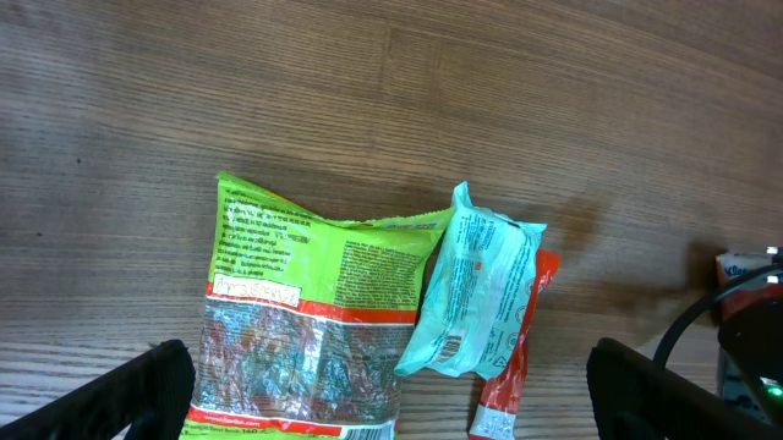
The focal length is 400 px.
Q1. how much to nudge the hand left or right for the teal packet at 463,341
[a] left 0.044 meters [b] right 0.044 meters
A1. [b] right 0.044 meters

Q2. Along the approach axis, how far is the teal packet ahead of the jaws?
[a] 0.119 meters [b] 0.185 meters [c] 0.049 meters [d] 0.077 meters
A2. [a] 0.119 meters

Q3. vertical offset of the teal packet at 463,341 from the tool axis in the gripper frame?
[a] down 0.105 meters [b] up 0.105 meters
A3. [a] down 0.105 meters

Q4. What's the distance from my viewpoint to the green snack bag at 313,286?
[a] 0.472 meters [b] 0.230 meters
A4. [b] 0.230 meters

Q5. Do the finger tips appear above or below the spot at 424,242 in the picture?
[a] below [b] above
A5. [a] below

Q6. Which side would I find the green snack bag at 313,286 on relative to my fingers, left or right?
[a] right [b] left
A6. [b] left

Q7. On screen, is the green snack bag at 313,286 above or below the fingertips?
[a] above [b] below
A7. [a] above

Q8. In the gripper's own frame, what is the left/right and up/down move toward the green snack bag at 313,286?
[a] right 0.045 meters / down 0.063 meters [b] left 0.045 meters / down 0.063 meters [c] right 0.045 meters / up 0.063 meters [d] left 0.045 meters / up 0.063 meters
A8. [b] left 0.045 meters / down 0.063 meters

